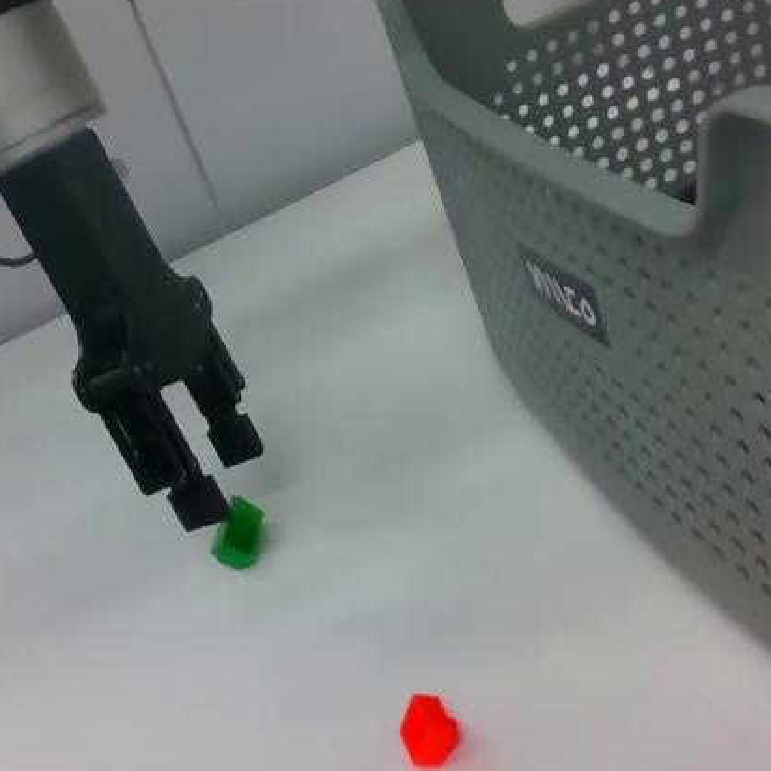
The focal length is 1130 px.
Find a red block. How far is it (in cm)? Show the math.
Position in the image: (430, 734)
Edge pixels: (405, 746), (447, 715)
Apparent size = √((447 - 405)² + (746 - 715)²) = 52 px
Real size ≈ 1.7 cm
Depth = focal length × real size / apparent size = 1130 × 1.7 / 52 = 36.9 cm
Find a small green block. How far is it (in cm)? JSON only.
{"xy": [239, 538], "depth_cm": 48.5}
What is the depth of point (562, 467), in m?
0.458
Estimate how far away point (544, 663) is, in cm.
38.1
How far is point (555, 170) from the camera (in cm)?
30.7
